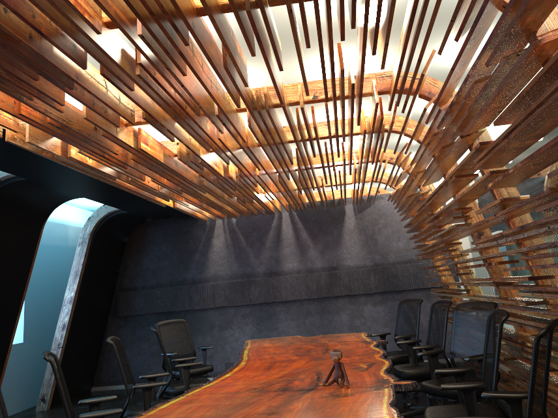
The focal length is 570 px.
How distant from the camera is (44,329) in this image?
10.6 meters

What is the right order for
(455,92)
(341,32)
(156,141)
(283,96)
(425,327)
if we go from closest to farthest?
(341,32)
(283,96)
(455,92)
(156,141)
(425,327)

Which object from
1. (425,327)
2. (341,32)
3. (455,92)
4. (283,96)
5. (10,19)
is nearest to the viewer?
(10,19)

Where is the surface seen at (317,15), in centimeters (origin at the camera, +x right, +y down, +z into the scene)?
(21, -104, 297)

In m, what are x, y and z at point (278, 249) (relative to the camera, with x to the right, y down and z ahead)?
(-0.01, 0.76, 11.21)

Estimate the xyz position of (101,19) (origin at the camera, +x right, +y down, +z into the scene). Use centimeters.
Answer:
(-96, -102, 297)

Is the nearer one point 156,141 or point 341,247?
point 156,141

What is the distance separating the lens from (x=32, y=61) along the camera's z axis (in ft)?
10.5

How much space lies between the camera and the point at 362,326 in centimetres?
1087

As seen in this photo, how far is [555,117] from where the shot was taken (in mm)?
2920

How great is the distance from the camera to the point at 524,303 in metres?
4.57

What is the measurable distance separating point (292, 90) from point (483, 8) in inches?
93.9

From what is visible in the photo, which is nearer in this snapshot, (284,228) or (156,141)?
(156,141)

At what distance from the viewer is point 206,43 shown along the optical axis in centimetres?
336

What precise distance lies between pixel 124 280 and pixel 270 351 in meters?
5.29

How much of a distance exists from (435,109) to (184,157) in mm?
2786

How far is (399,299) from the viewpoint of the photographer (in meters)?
10.8

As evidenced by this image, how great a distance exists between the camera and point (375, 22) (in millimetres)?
3164

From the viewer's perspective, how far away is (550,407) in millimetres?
5573

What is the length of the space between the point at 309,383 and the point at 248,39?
105 inches

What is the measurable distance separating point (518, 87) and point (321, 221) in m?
7.95

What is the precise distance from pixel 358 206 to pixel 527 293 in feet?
22.3

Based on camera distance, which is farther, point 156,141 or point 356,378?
point 156,141
